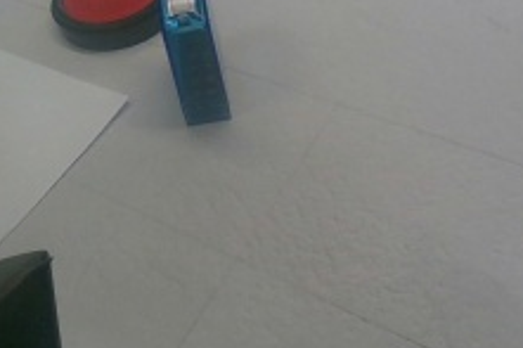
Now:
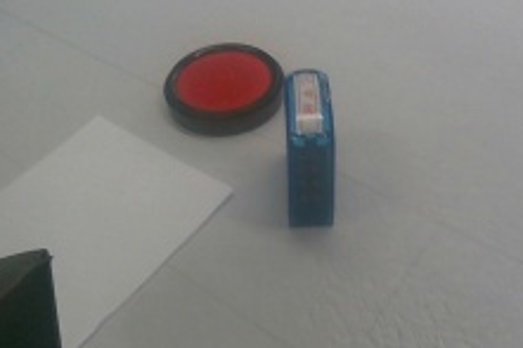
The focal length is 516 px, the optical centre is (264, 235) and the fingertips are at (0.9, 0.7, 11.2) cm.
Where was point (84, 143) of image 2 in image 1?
out of view
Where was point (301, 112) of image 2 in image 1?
out of view
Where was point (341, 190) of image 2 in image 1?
[237, 84]
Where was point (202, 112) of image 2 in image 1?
[91, 25]
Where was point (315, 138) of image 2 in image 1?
[189, 20]
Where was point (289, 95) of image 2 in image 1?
out of view
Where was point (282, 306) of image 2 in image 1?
[184, 200]
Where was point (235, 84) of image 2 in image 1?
out of view
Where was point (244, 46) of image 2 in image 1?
out of view
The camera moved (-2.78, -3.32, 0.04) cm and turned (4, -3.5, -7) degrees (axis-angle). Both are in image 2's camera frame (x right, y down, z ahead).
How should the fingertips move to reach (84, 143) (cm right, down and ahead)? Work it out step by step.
In image 1: out of view, so can't triangulate
Depth ≈ 29.2 cm
Right of the camera = (x - centre x) · depth / focal length = (84 - 264) · 29.2 / 516 = -10.2 cm
Down from the camera = (y - centre y) · depth / focal length = (143 - 235) · 29.2 / 516 = -5.2 cm
From the fingertips = (right, down, depth) - fingertips = (-10.2, -5.2, 29.2) - (0.9, 0.7, 11.2) = (-11.1, -5.9, 18.0) cm
Between the fingers? no
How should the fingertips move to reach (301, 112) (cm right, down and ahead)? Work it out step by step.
In image 1: out of view, so can't triangulate
Depth ≈ 21.0 cm
Right of the camera = (x - centre x) · depth / focal length = (301 - 264) · 21.0 / 516 = 1.5 cm
Down from the camera = (y - centre y) · depth / focal length = (112 - 235) · 21.0 / 516 = -5.0 cm
From the fingertips = (right, down, depth) - fingertips = (1.5, -5.0, 21.0) - (0.9, 0.7, 11.2) = (0.6, -5.7, 9.8) cm
Between the fingers? no
